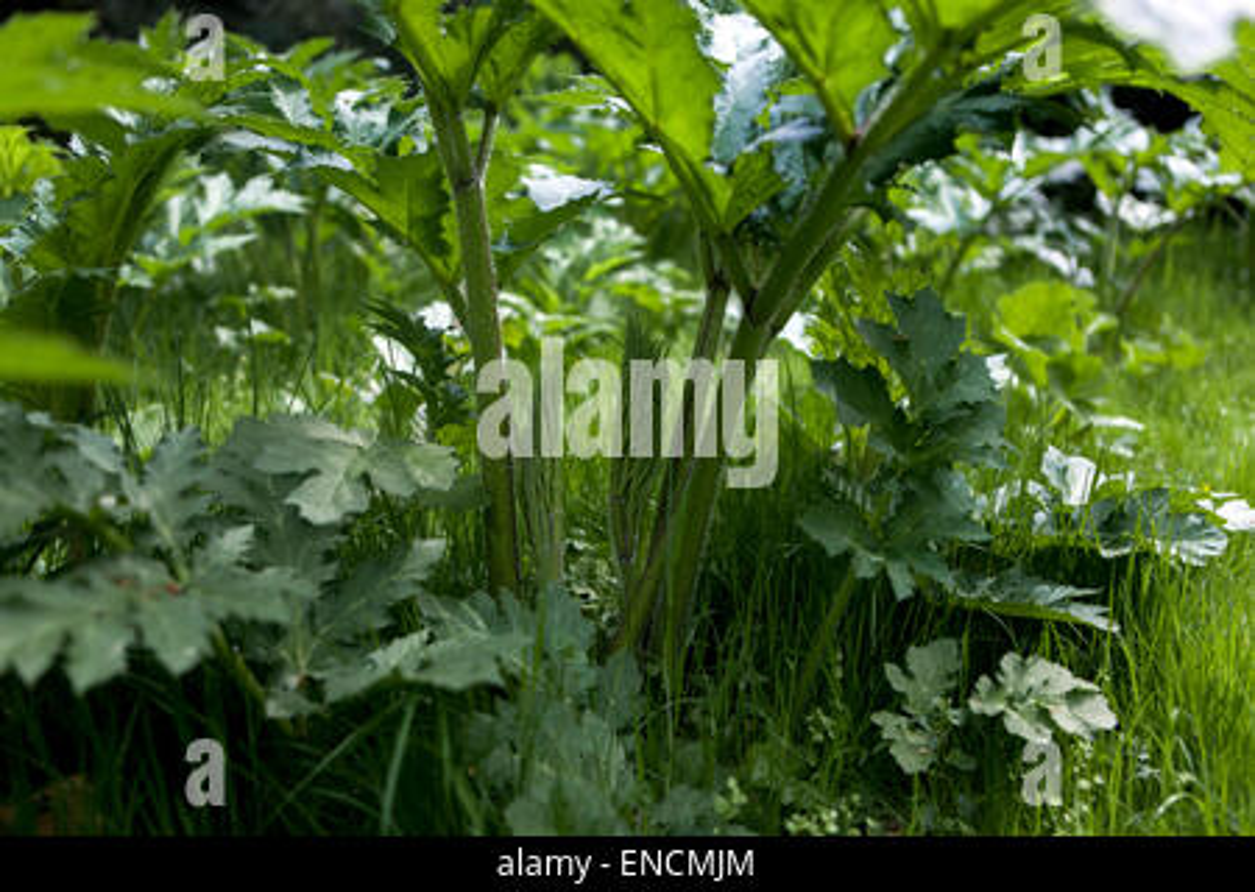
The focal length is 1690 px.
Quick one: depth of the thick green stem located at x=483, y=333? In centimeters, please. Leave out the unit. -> 181.3
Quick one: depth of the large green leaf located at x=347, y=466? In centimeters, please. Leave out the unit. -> 168.9
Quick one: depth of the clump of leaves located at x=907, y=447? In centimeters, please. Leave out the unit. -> 177.1
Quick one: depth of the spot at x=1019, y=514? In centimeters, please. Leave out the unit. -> 209.3
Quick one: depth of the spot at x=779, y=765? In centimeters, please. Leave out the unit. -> 169.0
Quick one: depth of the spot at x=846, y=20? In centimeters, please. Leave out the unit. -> 151.9
